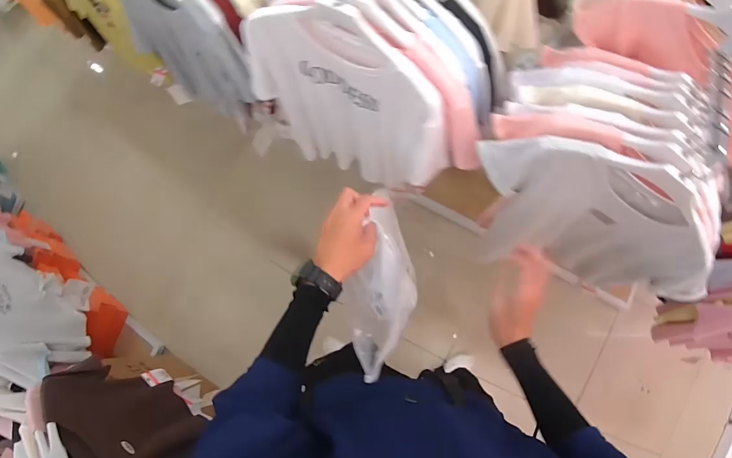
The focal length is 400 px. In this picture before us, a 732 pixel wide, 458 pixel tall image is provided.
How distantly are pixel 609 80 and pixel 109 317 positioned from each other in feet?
5.804

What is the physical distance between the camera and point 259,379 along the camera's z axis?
0.466 meters

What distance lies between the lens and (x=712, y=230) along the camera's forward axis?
1.612 feet

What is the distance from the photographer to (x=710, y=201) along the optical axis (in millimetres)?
479

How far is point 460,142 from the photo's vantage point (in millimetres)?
710

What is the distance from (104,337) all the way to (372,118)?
1.319m

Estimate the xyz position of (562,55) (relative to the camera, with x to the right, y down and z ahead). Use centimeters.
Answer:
(34.4, -31.1, 59.7)

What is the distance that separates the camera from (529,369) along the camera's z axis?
1.651ft

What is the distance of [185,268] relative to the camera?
1.937 metres

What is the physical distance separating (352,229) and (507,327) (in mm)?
252

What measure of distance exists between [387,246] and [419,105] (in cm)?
23.4

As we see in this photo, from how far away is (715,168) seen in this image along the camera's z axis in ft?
1.638

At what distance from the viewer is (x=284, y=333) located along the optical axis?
1.596ft

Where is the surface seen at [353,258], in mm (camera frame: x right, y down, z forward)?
(-17, 38, 515)

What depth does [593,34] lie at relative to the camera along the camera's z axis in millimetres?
558

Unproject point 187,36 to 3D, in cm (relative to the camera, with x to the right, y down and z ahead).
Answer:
(-43.5, -44.9, 79.9)

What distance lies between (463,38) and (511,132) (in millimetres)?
180
